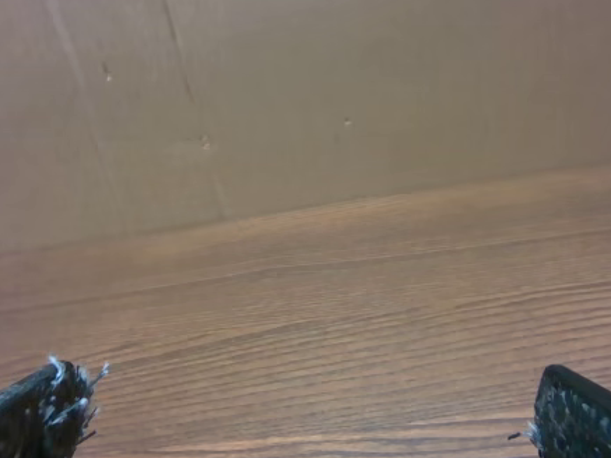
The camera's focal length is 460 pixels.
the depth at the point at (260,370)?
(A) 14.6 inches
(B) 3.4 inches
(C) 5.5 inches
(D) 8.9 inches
A
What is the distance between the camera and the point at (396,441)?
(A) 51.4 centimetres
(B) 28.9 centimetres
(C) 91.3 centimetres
B
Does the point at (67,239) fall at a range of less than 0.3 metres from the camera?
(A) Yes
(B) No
B
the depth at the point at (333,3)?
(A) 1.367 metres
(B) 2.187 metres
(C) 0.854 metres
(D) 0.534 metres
D
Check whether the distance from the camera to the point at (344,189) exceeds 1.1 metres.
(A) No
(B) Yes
A
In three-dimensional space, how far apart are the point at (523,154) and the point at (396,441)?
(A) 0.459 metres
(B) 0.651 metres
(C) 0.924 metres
A
